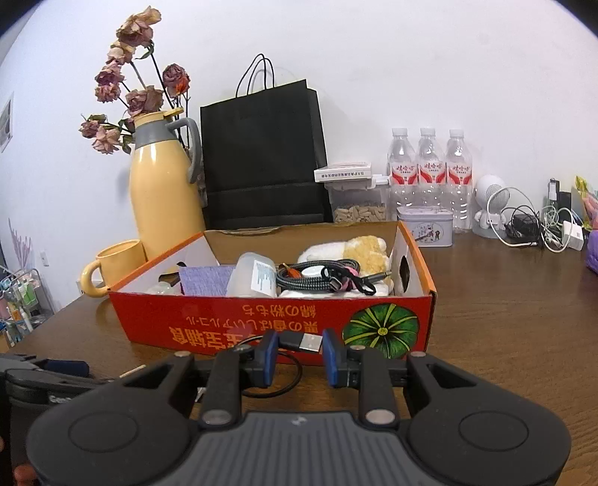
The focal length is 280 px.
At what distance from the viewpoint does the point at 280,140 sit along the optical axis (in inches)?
19.00

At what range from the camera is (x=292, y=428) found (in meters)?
0.053

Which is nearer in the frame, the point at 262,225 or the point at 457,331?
the point at 457,331

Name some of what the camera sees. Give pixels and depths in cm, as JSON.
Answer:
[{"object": "purple cloth", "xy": [206, 280], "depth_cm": 33.9}, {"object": "brown counter", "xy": [505, 318], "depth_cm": 24.2}, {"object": "plush toy", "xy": [359, 251], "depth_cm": 32.6}, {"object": "translucent bottle", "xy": [254, 279], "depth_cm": 24.5}]

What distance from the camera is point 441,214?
441 mm

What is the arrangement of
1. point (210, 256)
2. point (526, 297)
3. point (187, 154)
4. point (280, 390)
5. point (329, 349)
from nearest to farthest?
point (329, 349) → point (280, 390) → point (526, 297) → point (210, 256) → point (187, 154)

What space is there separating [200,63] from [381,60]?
450 mm

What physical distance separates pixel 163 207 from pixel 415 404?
1.588 feet

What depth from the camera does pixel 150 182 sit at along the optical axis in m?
0.420

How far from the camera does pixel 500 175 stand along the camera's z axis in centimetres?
48.5

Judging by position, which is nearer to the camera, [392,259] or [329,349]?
[329,349]

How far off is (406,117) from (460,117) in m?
0.126

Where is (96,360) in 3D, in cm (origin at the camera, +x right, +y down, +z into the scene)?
(-23.9, 10.6, 25.0)

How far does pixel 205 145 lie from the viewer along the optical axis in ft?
1.738

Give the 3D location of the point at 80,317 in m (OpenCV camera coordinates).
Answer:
(-0.369, 0.080, 0.355)

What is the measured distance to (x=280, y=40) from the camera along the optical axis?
0.479 m

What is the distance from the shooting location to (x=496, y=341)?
21.4 centimetres

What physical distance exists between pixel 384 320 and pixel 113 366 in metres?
0.277
